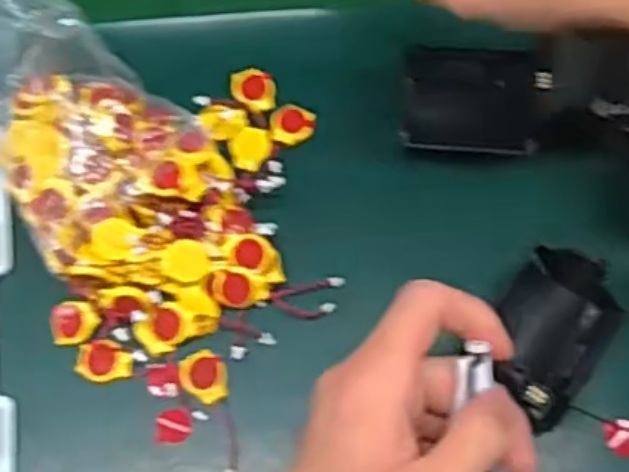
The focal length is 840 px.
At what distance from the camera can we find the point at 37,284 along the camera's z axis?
1.329 ft

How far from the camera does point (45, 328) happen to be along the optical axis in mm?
398

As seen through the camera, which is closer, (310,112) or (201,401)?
(201,401)

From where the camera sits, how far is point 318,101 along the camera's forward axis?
0.449 m

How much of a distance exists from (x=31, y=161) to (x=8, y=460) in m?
0.138

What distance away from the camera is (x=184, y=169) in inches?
15.48

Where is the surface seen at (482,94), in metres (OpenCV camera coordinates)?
(0.083, -0.070, 0.417)

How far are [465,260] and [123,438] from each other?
0.185 metres

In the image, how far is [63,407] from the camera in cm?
38.5

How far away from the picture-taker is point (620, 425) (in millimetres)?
388

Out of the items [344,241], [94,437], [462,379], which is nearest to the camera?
[462,379]

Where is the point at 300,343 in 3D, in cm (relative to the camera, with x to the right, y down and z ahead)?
(-0.7, 5.1, 40.1)

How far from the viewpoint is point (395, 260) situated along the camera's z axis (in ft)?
1.371

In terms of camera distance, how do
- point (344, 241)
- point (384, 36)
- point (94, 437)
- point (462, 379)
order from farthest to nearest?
1. point (384, 36)
2. point (344, 241)
3. point (94, 437)
4. point (462, 379)

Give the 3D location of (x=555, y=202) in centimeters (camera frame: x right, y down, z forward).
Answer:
(12.0, -1.7, 42.4)

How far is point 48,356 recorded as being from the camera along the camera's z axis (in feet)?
1.288

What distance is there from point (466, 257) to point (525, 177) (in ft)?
0.167

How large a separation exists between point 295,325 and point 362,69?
148 mm

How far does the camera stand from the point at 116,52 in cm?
43.2

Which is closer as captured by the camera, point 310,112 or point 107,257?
point 107,257

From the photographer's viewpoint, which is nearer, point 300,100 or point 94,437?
point 94,437

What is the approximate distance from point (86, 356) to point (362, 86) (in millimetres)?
201

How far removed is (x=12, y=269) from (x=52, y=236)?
3.3cm
